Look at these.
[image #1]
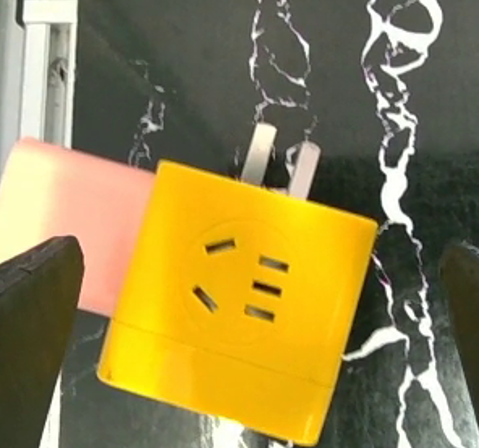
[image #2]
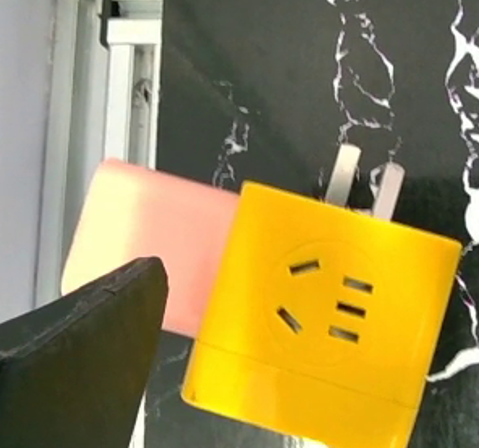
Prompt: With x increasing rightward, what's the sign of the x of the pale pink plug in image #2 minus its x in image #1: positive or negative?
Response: Positive.

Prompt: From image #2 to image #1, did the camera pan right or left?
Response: Right.

